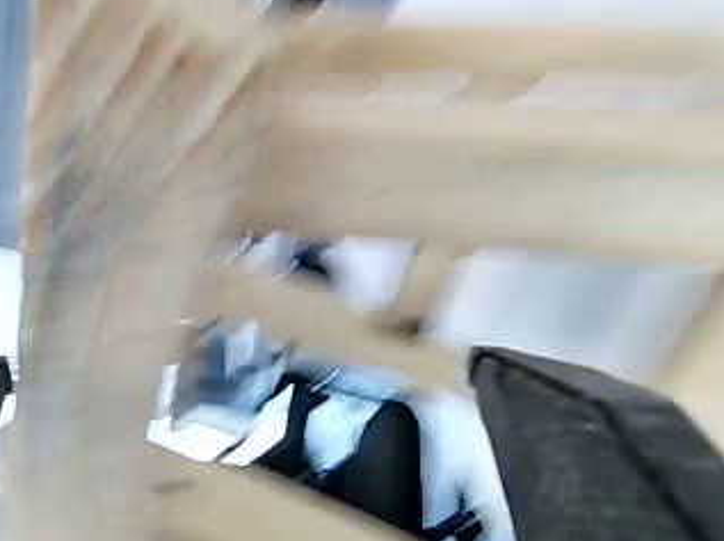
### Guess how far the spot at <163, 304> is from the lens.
97 mm

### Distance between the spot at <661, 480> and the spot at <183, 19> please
75 mm

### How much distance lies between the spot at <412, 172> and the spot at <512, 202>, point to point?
16 mm

